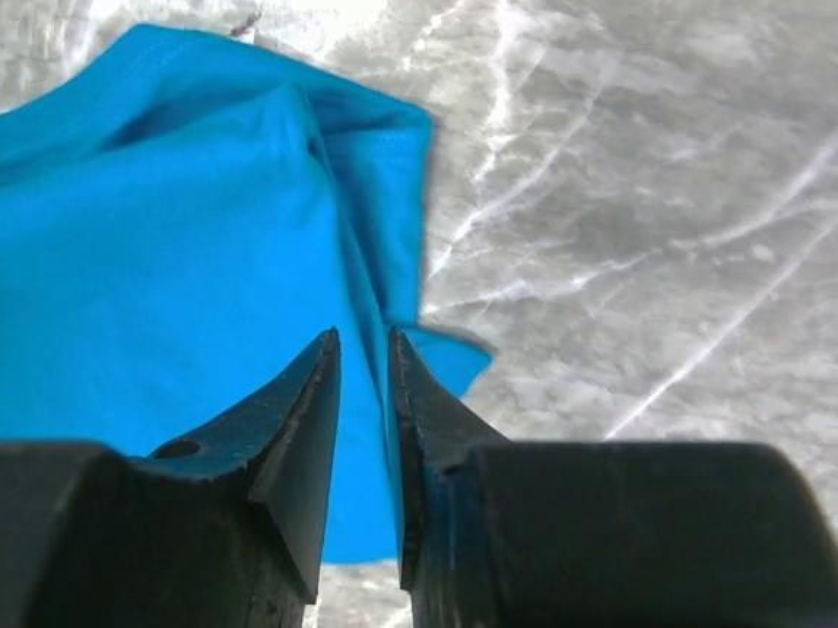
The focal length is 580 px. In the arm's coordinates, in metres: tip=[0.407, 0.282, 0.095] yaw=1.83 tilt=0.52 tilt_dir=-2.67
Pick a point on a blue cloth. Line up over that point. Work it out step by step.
Blue cloth: at (129, 244)
Going straight down, the gripper lands at: (393, 252)
Gap right in the picture ≈ -0.103 m
Gap up in the picture ≈ 0.002 m
Picture right, in the arm's axes = (cos(yaw), sin(yaw)) = (cos(1.83), sin(1.83)) = (-0.256, 0.967)
Picture up, in the arm's axes = (-sin(yaw), cos(yaw)) = (-0.967, -0.256)
Move = gap right × picture right + gap up × picture up = -0.103 × (-0.256, 0.967) + 0.002 × (-0.967, -0.256) = (0.024, -0.100) m
Goal = tip + move = (0.407, 0.282) + (0.024, -0.100) = (0.431, 0.182) m
Length of the move = √(0.024² + (-0.100)²) = 0.103 m
Lined up before moving (within 0.02 m)? 0.103 ≥ 0.02, so no
